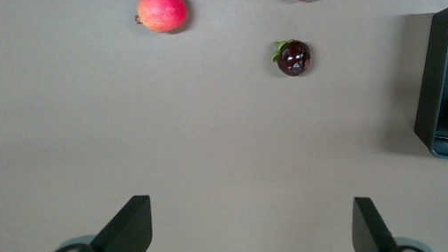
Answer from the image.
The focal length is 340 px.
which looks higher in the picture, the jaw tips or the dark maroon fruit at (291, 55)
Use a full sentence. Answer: In the picture, the dark maroon fruit at (291, 55) appears higher than the jaw tips.
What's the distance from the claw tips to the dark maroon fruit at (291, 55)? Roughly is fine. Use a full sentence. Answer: Right now, the dark maroon fruit at (291, 55) is 42 cm from the gripper tips.
